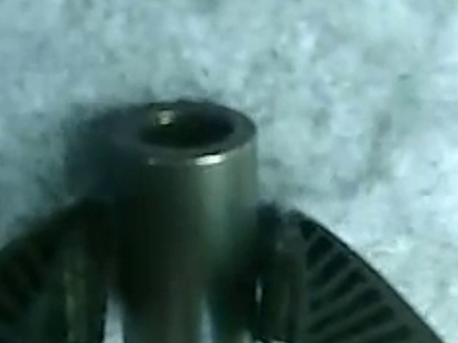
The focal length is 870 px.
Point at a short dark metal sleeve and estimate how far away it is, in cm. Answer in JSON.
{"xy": [181, 163], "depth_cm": 10.0}
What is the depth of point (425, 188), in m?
0.123
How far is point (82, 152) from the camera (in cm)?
11.4
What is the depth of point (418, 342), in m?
0.093
